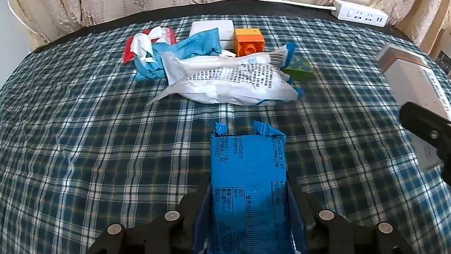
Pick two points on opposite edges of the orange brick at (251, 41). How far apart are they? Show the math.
Physical span ≈ 3.5 cm
Edge pixels: (234, 43), (264, 40)
Span in the image = sqrt((264 - 234)^2 + (43 - 40)^2) = 30 px
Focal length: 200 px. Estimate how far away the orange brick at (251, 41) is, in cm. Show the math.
Distance from the camera = focal length * physical span / span in the image = 200 * 3.5 / 30 = 23.3 cm
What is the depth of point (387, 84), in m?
0.245
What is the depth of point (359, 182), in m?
0.147
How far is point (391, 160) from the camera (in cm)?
16.1
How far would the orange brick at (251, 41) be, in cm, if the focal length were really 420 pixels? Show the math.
Distance from the camera = focal length * physical span / span in the image = 420 * 3.5 / 30 = 49.0 cm
